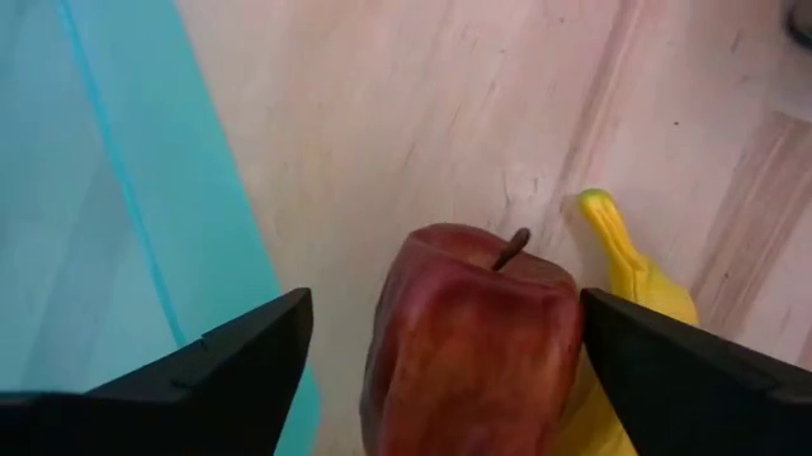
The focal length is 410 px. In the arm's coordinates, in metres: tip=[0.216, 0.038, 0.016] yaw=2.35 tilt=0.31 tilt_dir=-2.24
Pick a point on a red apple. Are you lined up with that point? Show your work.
Red apple: pixel (472, 356)
Spot straight below the gripper: (447, 303)
Gap right in the picture ≈ 0.004 m
Gap up in the picture ≈ -0.007 m
Picture right, in the arm's axes = (cos(yaw), sin(yaw)) = (cos(2.35), sin(2.35)) = (-0.703, 0.711)
Picture up, in the arm's axes = (-sin(yaw), cos(yaw)) = (-0.711, -0.703)
Move = gap right × picture right + gap up × picture up = 0.004 × (-0.703, 0.711) + (-0.007) × (-0.711, -0.703) = (0.002, 0.008) m
New position = tip + move = (0.216, 0.038) + (0.002, 0.008) = (0.218, 0.046) m
Length of the move = √(0.002² + 0.008²) = 0.008 m
Lined up (within 0.02 m)? 0.008 < 0.02, so yes
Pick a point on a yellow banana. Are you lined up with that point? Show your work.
Yellow banana: pixel (593, 436)
Spot straight below the gripper: (447, 303)
Gap right in the picture ≈ 0.041 m
Gap up in the picture ≈ -0.039 m
Picture right, in the arm's axes = (cos(yaw), sin(yaw)) = (cos(2.35), sin(2.35)) = (-0.703, 0.711)
Picture up, in the arm's axes = (-sin(yaw), cos(yaw)) = (-0.711, -0.703)
Move = gap right × picture right + gap up × picture up = 0.041 × (-0.703, 0.711) + (-0.039) × (-0.711, -0.703) = (-0.001, 0.057) m
New position = tip + move = (0.216, 0.038) + (-0.001, 0.057) = (0.215, 0.095) m
Length of the move = √((-0.001)² + 0.057²) = 0.057 m
Lined up (within 0.02 m)? 0.057 ≥ 0.02, so no
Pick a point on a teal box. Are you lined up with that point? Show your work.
Teal box: pixel (136, 264)
Spot straight below the gripper: (447, 303)
Gap right in the picture ≈ -0.108 m
Gap up in the picture ≈ 0.006 m
Picture right, in the arm's axes = (cos(yaw), sin(yaw)) = (cos(2.35), sin(2.35)) = (-0.703, 0.711)
Picture up, in the arm's axes = (-sin(yaw), cos(yaw)) = (-0.711, -0.703)
Move = gap right × picture right + gap up × picture up = -0.108 × (-0.703, 0.711) + 0.006 × (-0.711, -0.703) = (0.072, -0.081) m
New position = tip + move = (0.216, 0.038) + (0.072, -0.081) = (0.288, -0.043) m
Length of the move = √(0.072² + (-0.081)²) = 0.108 m
Lined up (within 0.02 m)? 0.108 ≥ 0.02, so no
